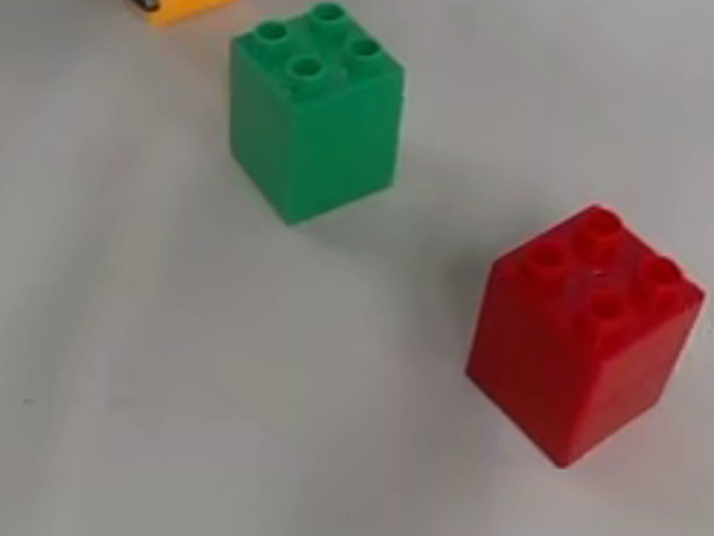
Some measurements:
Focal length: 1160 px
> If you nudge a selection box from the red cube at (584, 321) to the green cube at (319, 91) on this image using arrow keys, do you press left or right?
Left.
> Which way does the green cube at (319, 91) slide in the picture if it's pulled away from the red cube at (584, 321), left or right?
Left.
